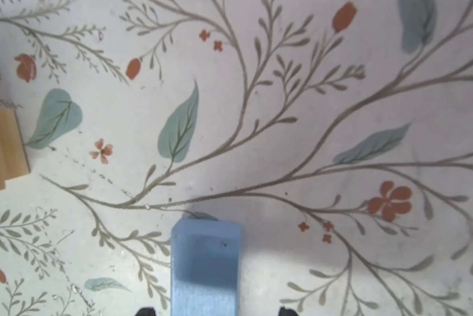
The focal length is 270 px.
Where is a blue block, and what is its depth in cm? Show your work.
Location: (205, 240)
Opposite edges: (171, 294), (237, 297)
Size in the image = sqrt((237 - 171)**2 + (297 - 294)**2) = 66 px
Physical size ~ 2.7 cm
Depth = focal length * physical size / size in the image = 270 * 2.7 / 66 = 11.0 cm
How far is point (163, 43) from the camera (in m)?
0.110
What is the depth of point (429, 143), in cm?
10.1
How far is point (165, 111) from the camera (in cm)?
11.5
